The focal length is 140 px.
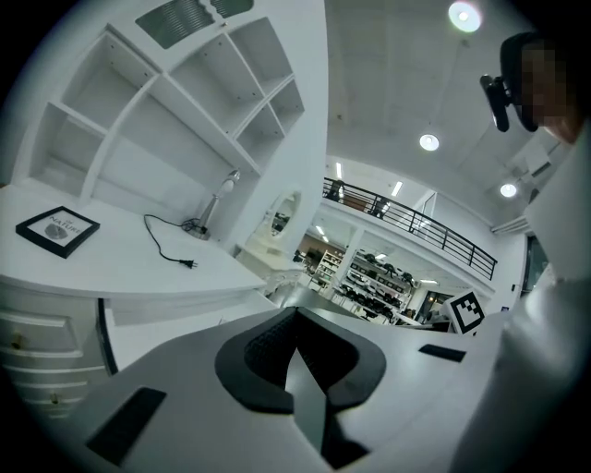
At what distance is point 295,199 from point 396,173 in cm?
434.2

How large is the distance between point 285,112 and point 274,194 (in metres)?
0.74

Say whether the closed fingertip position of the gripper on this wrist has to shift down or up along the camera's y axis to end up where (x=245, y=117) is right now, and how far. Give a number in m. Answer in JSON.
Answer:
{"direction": "up", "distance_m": 0.635}

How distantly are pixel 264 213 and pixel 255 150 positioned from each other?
63.3 centimetres

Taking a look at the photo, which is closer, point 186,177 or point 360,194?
point 186,177

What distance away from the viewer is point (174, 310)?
0.31 metres

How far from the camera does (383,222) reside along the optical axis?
3.62 metres

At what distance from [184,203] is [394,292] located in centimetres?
487.2

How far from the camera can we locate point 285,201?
5.314 feet

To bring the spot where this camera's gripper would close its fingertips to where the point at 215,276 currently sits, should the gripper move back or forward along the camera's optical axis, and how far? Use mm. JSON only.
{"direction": "forward", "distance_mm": 327}

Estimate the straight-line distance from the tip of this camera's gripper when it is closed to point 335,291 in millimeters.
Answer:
4162

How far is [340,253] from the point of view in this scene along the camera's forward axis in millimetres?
5219

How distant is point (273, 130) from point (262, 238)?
98.3 centimetres

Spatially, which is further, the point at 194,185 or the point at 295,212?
the point at 295,212

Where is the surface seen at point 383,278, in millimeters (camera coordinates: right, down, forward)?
(2615, 1176, 3625)

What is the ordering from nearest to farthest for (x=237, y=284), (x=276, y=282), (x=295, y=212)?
(x=237, y=284) < (x=276, y=282) < (x=295, y=212)

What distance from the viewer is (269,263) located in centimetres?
111.0

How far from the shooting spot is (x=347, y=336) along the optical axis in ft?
0.21

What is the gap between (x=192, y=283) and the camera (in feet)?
1.06

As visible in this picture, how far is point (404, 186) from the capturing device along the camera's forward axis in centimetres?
422.5

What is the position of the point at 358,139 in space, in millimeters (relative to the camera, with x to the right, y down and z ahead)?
(2185, -3389, 3944)

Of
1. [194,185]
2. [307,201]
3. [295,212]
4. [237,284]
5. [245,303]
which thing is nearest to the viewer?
[237,284]

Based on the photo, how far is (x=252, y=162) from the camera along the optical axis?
0.69m

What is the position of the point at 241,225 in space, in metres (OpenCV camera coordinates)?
(-0.466, -0.112, 1.168)

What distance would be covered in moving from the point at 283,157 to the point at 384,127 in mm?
4451

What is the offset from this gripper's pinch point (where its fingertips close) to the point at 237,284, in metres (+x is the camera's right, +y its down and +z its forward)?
(-0.217, 0.113, 0.366)

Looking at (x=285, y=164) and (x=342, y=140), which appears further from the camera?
(x=342, y=140)
